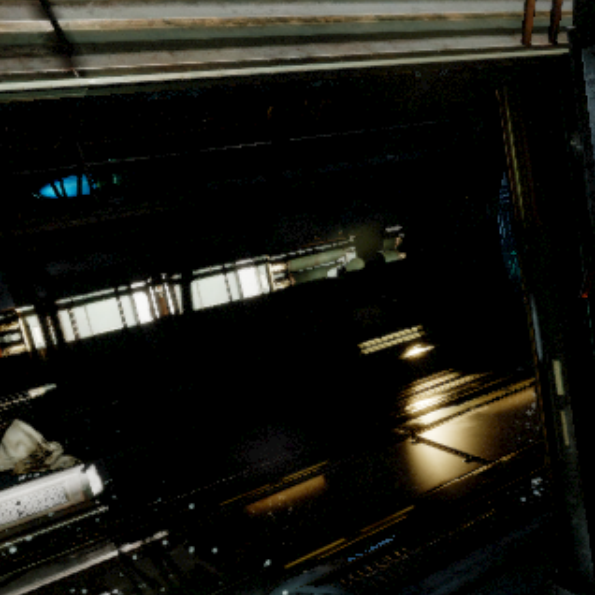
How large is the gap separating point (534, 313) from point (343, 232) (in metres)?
9.08

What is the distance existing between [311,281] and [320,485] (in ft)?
16.8

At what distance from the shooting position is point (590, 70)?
7.22ft

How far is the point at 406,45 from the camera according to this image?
7.20ft

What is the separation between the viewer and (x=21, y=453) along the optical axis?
8214 mm

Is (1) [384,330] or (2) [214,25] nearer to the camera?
(2) [214,25]

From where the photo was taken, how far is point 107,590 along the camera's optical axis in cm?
522

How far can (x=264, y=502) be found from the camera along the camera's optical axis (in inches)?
249

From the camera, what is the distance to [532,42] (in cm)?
244

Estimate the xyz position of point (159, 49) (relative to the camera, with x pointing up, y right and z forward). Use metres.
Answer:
(0.73, -0.41, 1.86)

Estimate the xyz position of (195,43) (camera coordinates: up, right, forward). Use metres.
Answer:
(0.78, -0.31, 1.92)

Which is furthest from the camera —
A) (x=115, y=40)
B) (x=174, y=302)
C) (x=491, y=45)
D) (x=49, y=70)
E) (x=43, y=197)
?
(x=174, y=302)

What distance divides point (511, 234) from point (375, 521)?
16095mm

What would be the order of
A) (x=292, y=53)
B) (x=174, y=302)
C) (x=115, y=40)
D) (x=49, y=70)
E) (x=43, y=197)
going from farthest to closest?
1. (x=174, y=302)
2. (x=43, y=197)
3. (x=292, y=53)
4. (x=115, y=40)
5. (x=49, y=70)

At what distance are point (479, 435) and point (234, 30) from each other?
19.6 ft

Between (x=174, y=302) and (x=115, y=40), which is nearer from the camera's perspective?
(x=115, y=40)

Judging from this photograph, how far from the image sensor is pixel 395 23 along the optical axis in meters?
2.32

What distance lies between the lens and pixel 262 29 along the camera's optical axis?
208 cm

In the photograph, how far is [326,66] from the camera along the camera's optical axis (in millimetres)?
1864

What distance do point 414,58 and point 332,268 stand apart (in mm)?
9102

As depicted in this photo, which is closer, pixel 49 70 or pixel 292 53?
pixel 49 70

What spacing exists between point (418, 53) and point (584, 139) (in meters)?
0.69

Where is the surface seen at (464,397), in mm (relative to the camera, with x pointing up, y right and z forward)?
(-1443, 2403, 8380)
